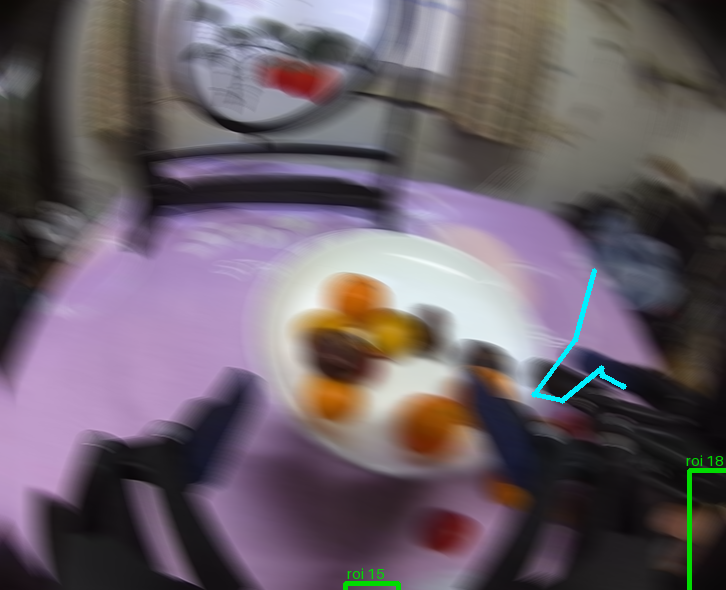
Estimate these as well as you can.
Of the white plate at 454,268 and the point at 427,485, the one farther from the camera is the white plate at 454,268.
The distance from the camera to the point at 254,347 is 0.222 m.
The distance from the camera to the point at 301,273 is 0.261 m.
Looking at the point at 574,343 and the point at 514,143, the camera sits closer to the point at 574,343.
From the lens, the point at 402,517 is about 0.144 m away.
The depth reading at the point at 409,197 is 0.439 m.
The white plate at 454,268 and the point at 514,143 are 0.734 m apart.
